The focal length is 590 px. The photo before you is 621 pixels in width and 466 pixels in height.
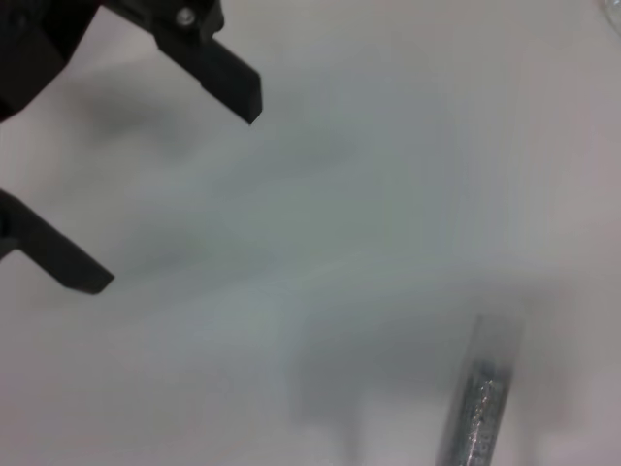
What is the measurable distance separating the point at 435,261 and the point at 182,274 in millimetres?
98

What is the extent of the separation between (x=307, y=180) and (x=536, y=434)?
0.412 feet

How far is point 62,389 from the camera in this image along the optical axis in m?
0.226

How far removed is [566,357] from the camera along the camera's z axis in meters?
0.213

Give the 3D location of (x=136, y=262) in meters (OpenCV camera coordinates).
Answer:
(-0.071, 0.011, 0.233)

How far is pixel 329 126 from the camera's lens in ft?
0.783

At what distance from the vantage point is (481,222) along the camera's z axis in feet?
0.740

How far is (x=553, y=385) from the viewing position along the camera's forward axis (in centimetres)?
21.2

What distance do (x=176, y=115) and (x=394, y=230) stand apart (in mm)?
102

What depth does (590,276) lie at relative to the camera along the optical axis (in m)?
0.219

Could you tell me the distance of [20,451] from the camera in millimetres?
222

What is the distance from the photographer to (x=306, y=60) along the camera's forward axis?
9.65 inches

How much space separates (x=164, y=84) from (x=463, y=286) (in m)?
0.147

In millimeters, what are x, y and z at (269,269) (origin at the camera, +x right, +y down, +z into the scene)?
(-19, 14, 228)

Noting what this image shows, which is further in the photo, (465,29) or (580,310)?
(465,29)

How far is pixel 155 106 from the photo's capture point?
0.809ft

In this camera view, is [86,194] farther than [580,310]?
Yes

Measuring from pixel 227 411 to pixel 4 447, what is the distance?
0.282 feet

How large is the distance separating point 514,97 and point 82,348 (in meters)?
0.195

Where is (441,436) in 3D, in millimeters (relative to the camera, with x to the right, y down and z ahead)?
(45, 72, 211)
